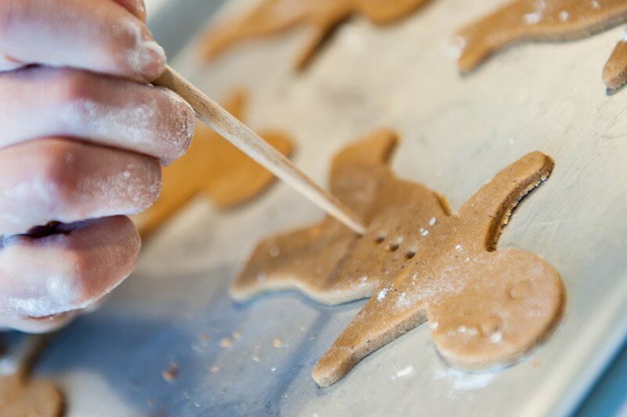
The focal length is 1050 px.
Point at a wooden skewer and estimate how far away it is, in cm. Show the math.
Position in the image: (258, 149)
Edge pixels: (162, 74), (364, 232)
Apparent span = √((364 - 162)² + (232 - 74)²) = 256 px
True span ≈ 7.0 cm
Depth = focal length × true span / apparent span = 1050 × 7.0 / 256 = 28.7 cm
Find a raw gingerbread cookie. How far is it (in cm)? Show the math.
Position in the image: (417, 265)
Edge pixels: (257, 248), (560, 281)
Apparent span = √((560 - 257)² + (281 - 248)²) = 305 px
True span ≈ 8.0 cm
Depth = focal length × true span / apparent span = 1050 × 8.0 / 305 = 27.5 cm
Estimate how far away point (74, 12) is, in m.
0.253
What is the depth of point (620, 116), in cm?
27.5
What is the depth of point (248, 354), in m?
0.308
